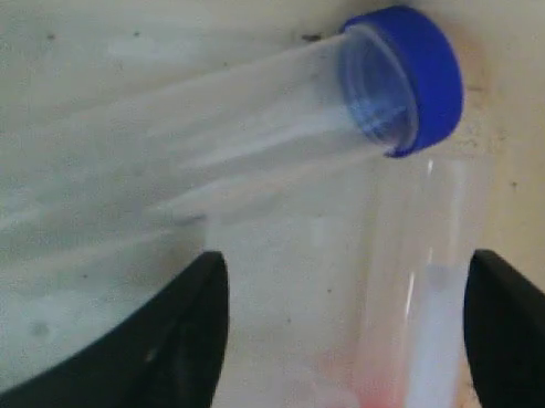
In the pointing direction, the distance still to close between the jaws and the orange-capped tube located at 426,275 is 1.6 inches.
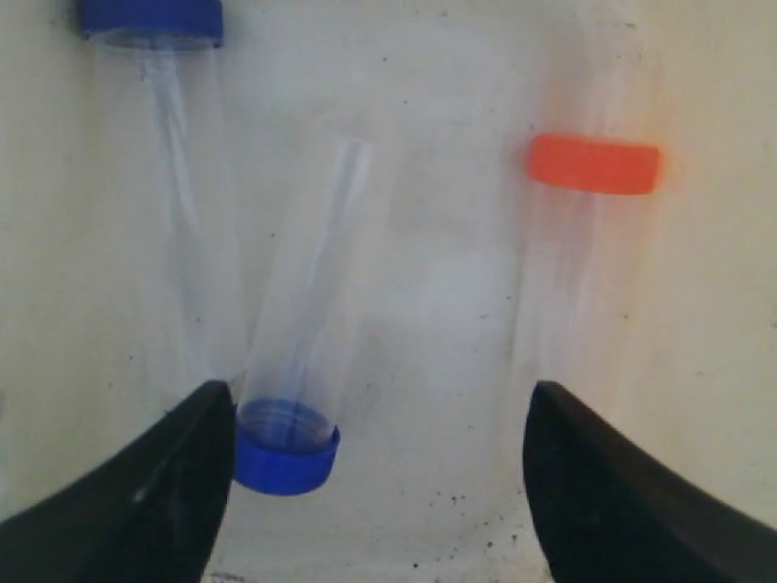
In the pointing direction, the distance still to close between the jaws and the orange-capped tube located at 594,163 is 2.4 inches.
